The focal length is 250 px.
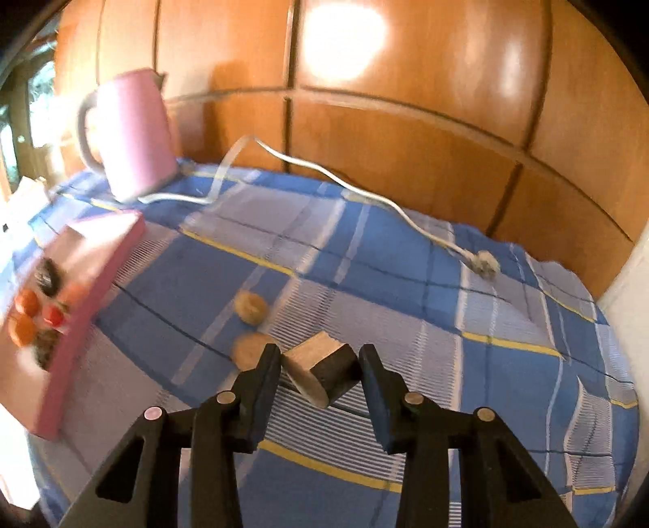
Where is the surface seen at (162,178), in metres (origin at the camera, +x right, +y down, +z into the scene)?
(-0.278, -0.189, 0.352)

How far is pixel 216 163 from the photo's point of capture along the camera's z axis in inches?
18.24

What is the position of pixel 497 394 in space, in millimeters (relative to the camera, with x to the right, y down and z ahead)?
(165, 102, 170)

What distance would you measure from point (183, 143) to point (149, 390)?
54.5 centimetres

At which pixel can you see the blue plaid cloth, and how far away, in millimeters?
(406,284), 256 millimeters

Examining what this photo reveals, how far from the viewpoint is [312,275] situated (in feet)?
0.832

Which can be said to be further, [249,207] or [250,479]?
[249,207]

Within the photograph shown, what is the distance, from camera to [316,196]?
0.354 m

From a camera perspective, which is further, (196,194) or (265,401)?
(196,194)

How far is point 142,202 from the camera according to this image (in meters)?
0.335

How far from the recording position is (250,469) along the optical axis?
0.408 feet

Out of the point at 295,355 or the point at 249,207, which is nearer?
the point at 295,355

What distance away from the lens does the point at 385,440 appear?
6.5 cm

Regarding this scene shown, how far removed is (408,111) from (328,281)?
0.287 metres

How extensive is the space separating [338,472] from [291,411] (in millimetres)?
55

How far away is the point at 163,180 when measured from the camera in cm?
35.5

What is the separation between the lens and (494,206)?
32.6 cm

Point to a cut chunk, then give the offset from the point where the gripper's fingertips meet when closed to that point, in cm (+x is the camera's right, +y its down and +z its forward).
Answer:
(323, 368), offset (0.1, 0.0, -2.5)

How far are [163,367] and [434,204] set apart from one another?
0.429 metres
